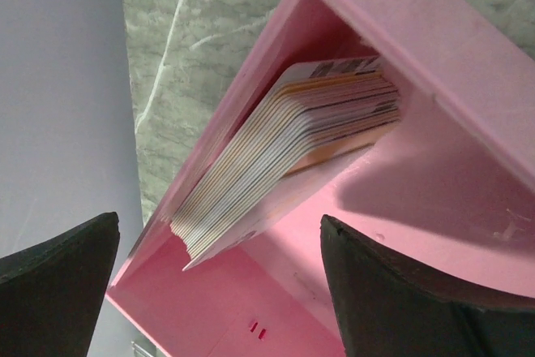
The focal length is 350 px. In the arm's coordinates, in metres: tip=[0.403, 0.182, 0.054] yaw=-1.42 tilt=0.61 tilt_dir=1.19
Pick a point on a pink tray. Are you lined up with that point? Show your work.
Pink tray: at (459, 192)
Spot straight below the gripper: (218, 220)
Gap right in the picture: about 0.082 m
Gap up in the picture: about 0.024 m
Picture right, in the arm's axes = (cos(yaw), sin(yaw)) = (cos(-1.42), sin(-1.42)) = (0.150, -0.989)
Picture up, in the arm's axes = (-sin(yaw), cos(yaw)) = (0.989, 0.150)
Move = gap right * picture right + gap up * picture up = 0.082 * (0.150, -0.989) + 0.024 * (0.989, 0.150) = (0.036, -0.077) m
Target = tip + move = (0.403, 0.182) + (0.036, -0.077) = (0.439, 0.105) m
Distance to move = sqrt(0.036^2 + (-0.077)^2) = 0.085 m
Lined up (within 0.02 m)? 0.085 >= 0.02, so no
